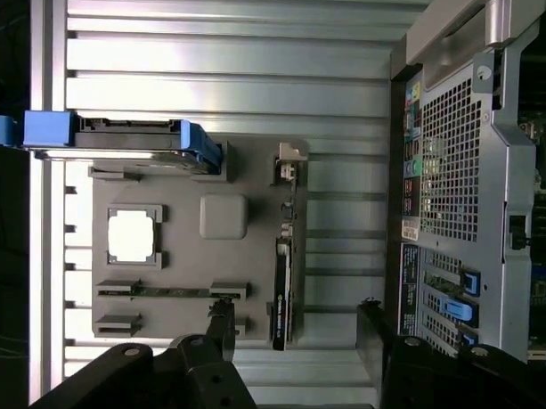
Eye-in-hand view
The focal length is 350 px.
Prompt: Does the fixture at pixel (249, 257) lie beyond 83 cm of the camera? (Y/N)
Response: N

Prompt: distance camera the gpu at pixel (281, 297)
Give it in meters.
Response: Around 0.28 m

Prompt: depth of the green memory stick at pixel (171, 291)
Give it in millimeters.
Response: Around 345 mm

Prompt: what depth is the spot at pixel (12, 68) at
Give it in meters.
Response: Around 1.25 m

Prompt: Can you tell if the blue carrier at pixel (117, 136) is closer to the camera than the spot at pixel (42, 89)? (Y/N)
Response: Y

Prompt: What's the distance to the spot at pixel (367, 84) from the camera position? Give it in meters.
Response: Around 0.36 m

